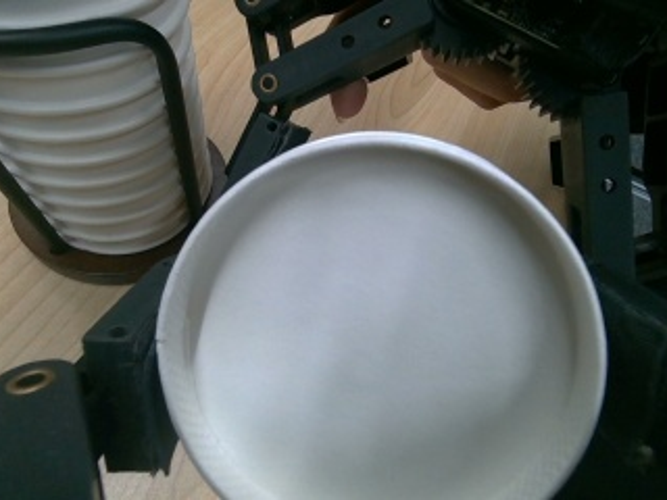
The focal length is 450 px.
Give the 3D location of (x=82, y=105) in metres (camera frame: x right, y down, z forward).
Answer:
(-0.080, -0.046, 0.141)

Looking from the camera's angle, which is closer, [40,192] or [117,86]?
[117,86]

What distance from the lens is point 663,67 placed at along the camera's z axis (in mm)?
106

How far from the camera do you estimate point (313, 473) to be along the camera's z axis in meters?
0.076

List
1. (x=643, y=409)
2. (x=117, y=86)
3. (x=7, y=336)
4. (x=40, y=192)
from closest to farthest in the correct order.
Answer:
1. (x=643, y=409)
2. (x=117, y=86)
3. (x=40, y=192)
4. (x=7, y=336)

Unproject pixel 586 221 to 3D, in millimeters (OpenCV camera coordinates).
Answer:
(61, -7, 109)

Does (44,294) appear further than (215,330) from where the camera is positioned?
Yes

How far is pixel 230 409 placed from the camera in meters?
0.076

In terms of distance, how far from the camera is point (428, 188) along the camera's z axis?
7.4cm

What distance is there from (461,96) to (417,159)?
0.289 m

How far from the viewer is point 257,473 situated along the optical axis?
0.244 feet

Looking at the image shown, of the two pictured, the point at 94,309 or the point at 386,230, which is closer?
the point at 386,230

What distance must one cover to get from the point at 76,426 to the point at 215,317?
0.027 metres

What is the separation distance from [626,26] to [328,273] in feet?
0.267

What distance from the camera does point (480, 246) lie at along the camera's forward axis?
74 mm

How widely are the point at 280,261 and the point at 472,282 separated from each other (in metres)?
0.032

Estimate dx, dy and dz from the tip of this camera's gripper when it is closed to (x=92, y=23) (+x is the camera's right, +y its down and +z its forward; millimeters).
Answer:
(-74, -69, 8)

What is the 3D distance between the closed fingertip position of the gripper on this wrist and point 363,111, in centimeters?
22.0

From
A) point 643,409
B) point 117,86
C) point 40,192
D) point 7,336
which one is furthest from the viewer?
point 7,336

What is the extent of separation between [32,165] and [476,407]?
16.8 cm

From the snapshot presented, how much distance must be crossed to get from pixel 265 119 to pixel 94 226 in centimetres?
11.5

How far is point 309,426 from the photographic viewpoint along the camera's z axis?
7.7 cm

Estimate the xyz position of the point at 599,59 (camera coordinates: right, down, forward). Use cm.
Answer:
(5.6, -4.0, 9.5)

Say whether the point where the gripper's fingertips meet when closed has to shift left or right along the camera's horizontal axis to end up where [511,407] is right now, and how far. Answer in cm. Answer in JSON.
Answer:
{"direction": "right", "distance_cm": 2.1}

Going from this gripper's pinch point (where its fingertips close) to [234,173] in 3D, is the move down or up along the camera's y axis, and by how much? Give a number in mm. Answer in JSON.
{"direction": "up", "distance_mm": 28}

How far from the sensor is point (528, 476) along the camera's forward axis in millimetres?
70

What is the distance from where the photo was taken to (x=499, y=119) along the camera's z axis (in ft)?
1.067
